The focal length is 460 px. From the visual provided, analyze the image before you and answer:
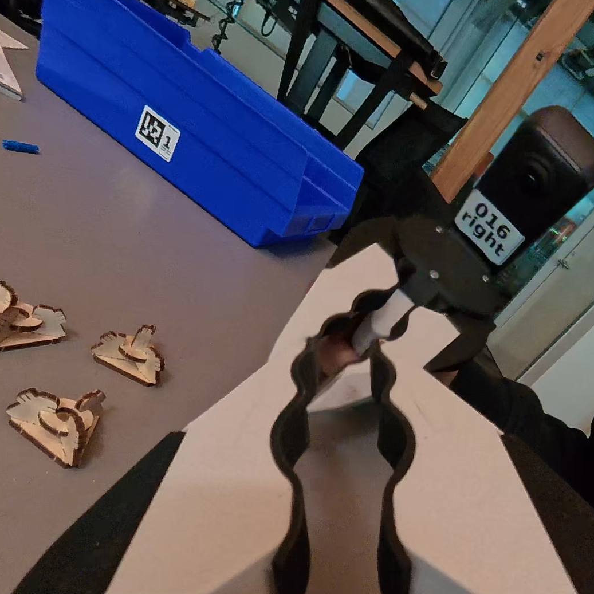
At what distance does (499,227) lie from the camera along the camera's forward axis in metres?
0.25

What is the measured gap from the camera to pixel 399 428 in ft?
0.31

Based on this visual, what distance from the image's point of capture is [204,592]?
0.06 m

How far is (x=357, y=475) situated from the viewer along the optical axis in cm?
25.1

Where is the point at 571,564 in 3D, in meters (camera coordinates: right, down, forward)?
(0.041, 0.040, 0.058)

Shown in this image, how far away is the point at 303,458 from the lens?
0.24m

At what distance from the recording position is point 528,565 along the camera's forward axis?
2.29 inches

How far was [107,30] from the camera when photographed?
0.47 m

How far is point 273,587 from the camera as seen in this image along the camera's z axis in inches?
2.47

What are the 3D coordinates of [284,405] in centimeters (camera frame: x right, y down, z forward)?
(-0.2, 2.5, 10.1)

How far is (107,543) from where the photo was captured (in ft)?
0.23
